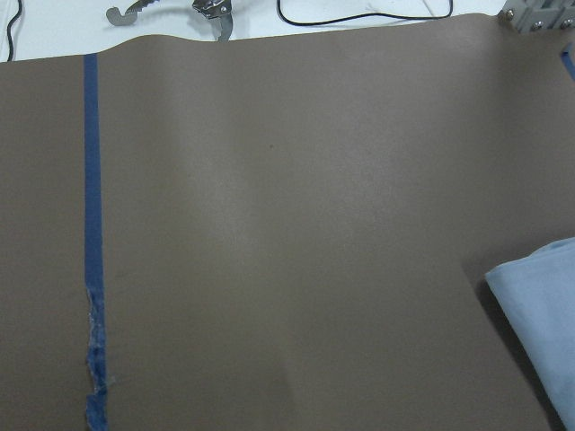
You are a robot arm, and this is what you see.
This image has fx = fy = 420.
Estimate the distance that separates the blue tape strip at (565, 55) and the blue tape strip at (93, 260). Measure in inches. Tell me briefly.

Roughly 16.7 in in a straight line.

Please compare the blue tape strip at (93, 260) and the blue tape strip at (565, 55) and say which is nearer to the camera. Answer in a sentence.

It looks like the blue tape strip at (93, 260) is nearer.

